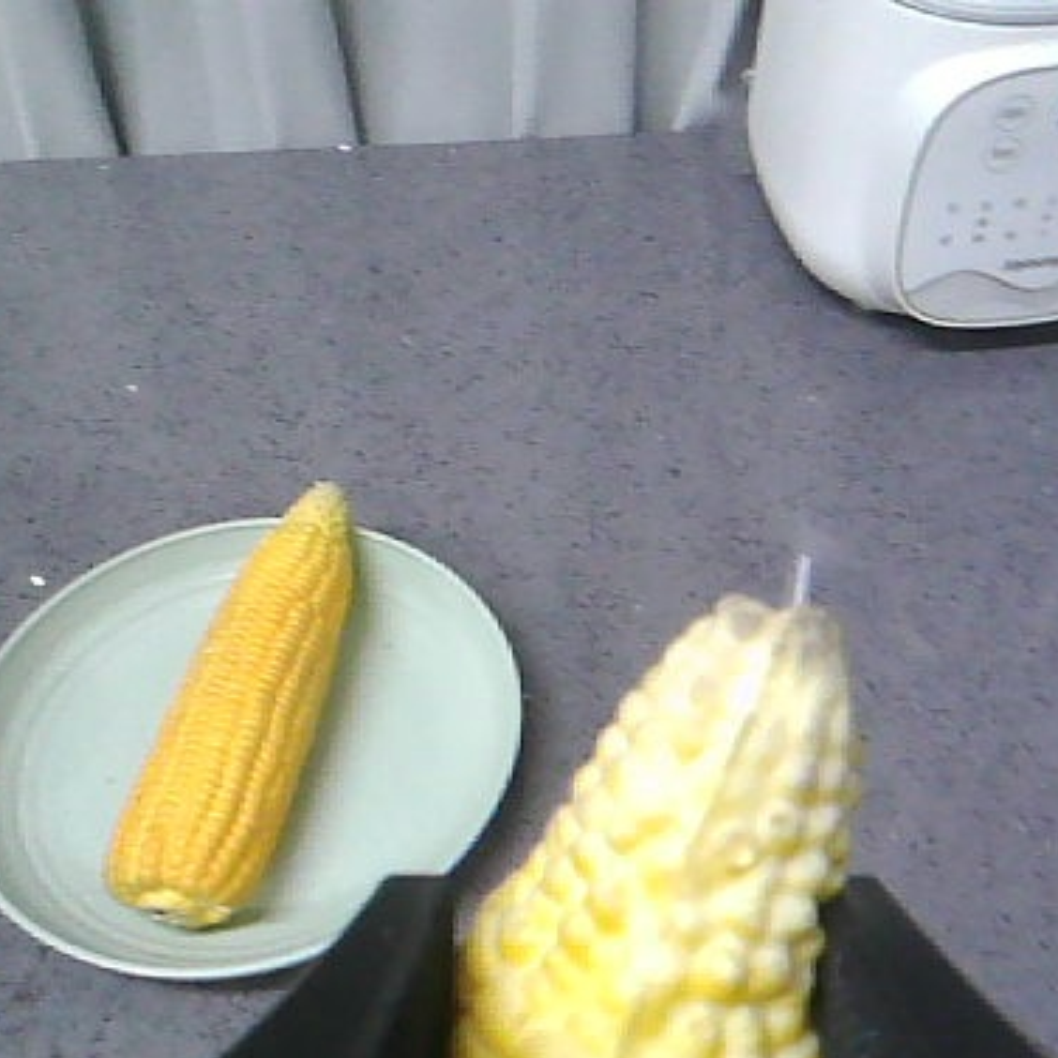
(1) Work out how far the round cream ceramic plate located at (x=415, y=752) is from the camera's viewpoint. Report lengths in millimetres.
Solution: Approx. 521 mm.
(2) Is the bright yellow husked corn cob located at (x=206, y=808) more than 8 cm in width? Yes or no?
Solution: No.
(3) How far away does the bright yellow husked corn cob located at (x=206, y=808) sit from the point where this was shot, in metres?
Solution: Approx. 0.442 m.
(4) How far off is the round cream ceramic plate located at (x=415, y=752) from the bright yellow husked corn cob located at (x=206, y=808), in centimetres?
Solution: Approx. 9.6 cm.
